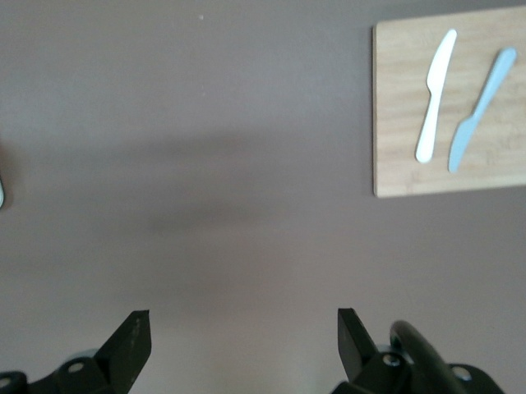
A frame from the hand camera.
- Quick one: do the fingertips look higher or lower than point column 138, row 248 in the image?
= lower
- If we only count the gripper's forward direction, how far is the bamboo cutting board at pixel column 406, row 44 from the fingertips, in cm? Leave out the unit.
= 28.4
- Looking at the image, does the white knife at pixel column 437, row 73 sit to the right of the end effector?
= yes
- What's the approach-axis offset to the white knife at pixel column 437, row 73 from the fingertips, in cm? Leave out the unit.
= 28.7
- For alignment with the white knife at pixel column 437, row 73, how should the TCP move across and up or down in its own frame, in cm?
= 24.8 to the right, then 19.8 up
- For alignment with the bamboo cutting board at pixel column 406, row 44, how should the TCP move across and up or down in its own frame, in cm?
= 20.2 to the right, then 23.3 up
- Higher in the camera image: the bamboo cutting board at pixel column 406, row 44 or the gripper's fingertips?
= the bamboo cutting board at pixel column 406, row 44
